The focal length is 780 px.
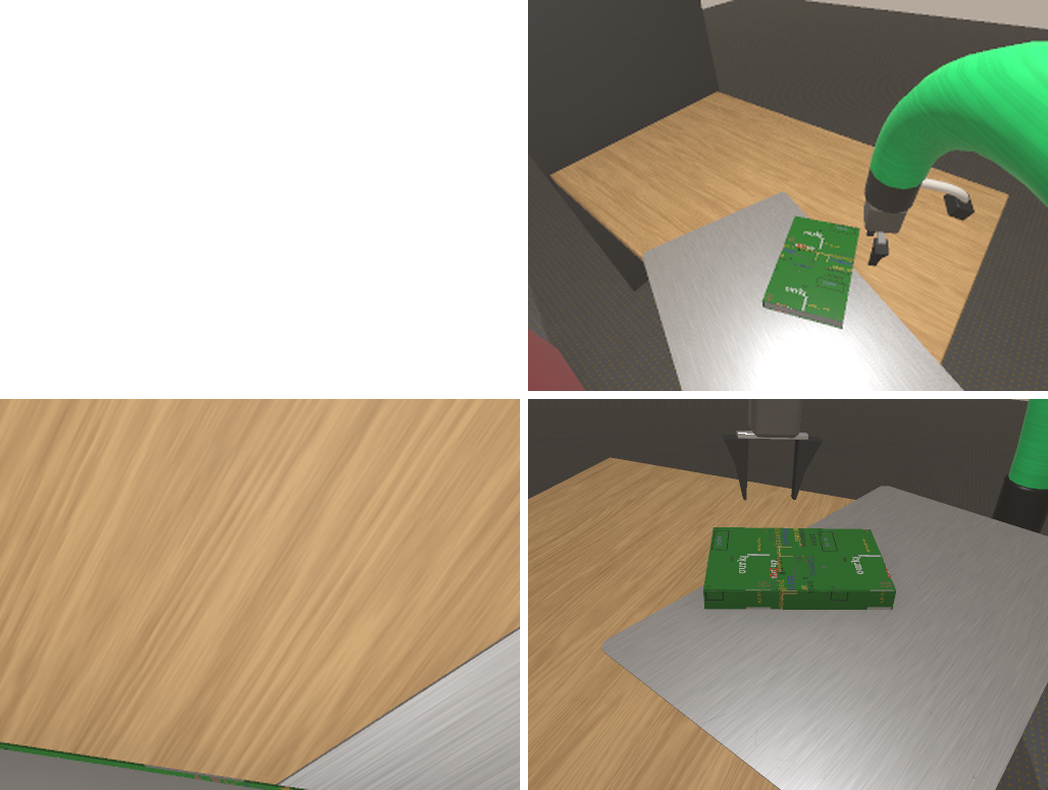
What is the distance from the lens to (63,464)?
18.2cm

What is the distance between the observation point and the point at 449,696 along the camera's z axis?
0.660 ft

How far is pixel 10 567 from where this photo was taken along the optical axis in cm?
19.2

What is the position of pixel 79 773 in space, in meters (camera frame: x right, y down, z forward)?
(-0.048, 0.047, 0.206)

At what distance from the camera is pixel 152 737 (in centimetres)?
21.0

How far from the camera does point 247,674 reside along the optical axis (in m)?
0.202

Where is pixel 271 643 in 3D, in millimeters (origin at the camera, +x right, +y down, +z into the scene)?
(3, 13, 198)

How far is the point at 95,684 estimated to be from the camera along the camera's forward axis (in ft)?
0.670

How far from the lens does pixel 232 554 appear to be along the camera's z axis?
0.621 feet

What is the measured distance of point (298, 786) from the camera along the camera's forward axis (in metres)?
0.213

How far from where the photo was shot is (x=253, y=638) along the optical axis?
0.649 ft

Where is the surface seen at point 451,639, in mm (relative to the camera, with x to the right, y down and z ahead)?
(47, 11, 196)
